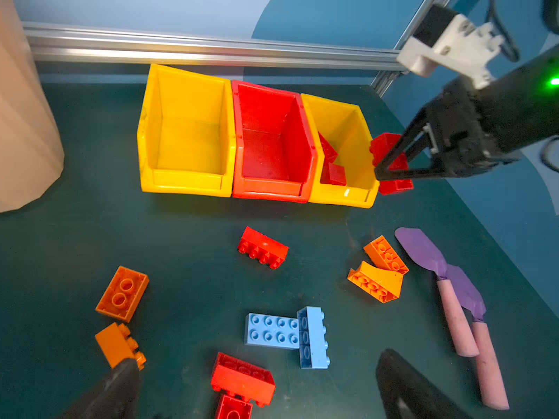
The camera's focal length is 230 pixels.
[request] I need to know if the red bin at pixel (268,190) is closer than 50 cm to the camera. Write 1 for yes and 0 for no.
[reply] 1
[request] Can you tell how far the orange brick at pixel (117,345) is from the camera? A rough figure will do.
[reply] about 20 cm
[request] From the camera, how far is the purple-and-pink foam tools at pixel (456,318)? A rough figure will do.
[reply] about 36 cm
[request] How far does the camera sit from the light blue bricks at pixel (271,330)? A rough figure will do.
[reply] about 27 cm
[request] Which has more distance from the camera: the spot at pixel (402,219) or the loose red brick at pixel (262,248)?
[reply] the spot at pixel (402,219)
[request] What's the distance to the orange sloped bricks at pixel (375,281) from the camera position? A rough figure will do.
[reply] about 34 cm
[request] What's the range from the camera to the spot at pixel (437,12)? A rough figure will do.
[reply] about 24 cm
